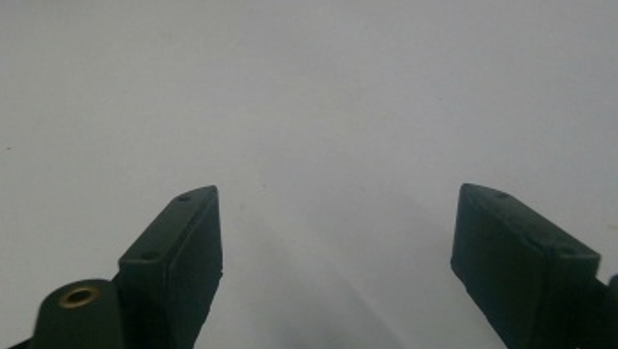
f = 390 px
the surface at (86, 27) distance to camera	0.240 m
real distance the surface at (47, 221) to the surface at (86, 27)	0.142 m
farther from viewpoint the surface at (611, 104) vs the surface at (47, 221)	the surface at (611, 104)
